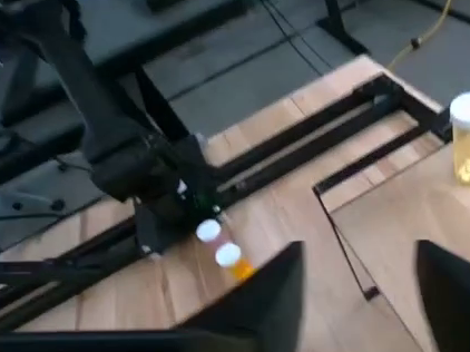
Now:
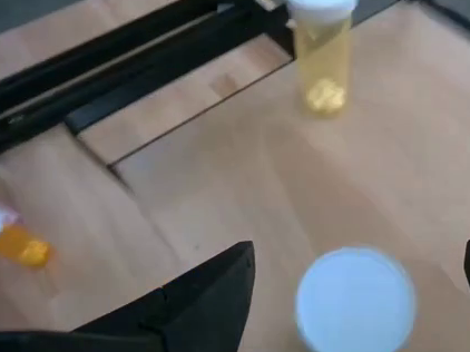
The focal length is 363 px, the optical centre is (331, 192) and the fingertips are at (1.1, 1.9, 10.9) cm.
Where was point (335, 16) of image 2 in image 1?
out of view
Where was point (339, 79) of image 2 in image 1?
out of view
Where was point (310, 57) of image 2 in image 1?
[461, 144]
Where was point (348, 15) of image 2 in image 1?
out of view
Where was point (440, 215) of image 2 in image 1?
out of view
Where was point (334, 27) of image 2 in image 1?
out of view
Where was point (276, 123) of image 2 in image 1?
[435, 189]
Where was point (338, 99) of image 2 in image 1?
out of view
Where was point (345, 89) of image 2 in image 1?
out of view
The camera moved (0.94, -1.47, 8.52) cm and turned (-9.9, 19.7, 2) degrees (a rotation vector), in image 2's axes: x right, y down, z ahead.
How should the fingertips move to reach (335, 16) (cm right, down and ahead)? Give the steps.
Same point in image 1: out of view, so can't triangulate
Depth ≈ 13.5 cm
Right of the camera = (x - centre x) * depth / focal length = (335 - 331) * 13.5 / 363 = 0.1 cm
Down from the camera = (y - centre y) * depth / focal length = (16 - 192) * 13.5 / 363 = -6.5 cm
From the fingertips = (right, down, depth) - fingertips = (0.1, -6.5, 13.5) - (1.1, 1.9, 10.9) = (-1.0, -8.4, 2.6) cm
If I closed now, would that point be between the fingertips? no
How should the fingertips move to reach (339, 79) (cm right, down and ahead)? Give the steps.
Same point in image 1: out of view, so can't triangulate
Depth ≈ 17.0 cm
Right of the camera = (x - centre x) * depth / focal length = (339 - 331) * 17.0 / 363 = 0.4 cm
Down from the camera = (y - centre y) * depth / focal length = (79 - 192) * 17.0 / 363 = -5.3 cm
From the fingertips = (right, down, depth) - fingertips = (0.4, -5.3, 17.0) - (1.1, 1.9, 10.9) = (-0.7, -7.2, 6.1) cm
If I closed now, would that point be between the fingertips? no
